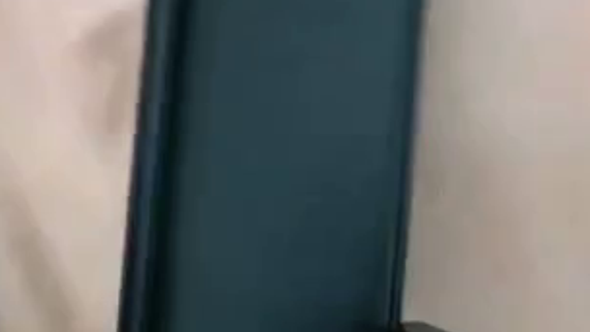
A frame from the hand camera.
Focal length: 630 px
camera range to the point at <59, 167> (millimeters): 164
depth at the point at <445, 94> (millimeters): 139
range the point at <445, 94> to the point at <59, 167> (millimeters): 98
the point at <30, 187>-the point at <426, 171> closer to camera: point at <426, 171>
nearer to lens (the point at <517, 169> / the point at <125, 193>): point at <517, 169>
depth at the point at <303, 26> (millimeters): 142
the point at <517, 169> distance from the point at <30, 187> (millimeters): 121
